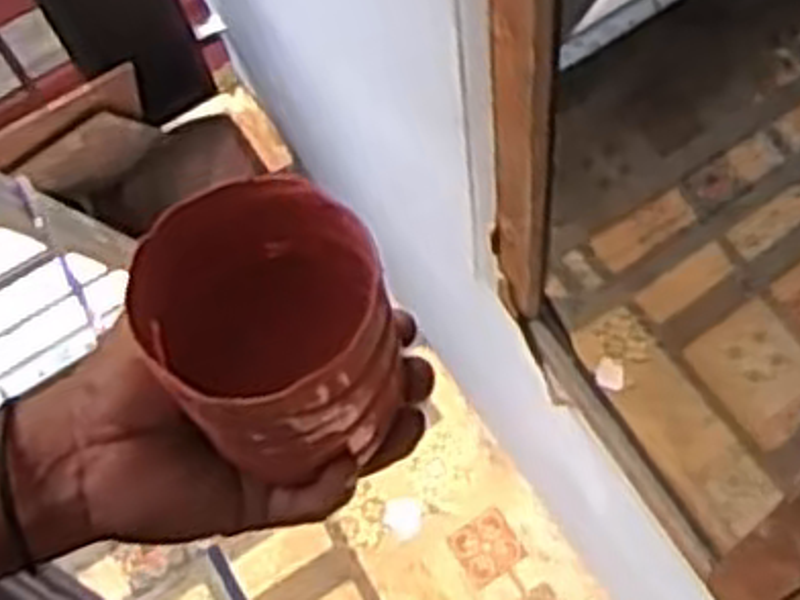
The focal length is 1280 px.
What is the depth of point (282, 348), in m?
0.435
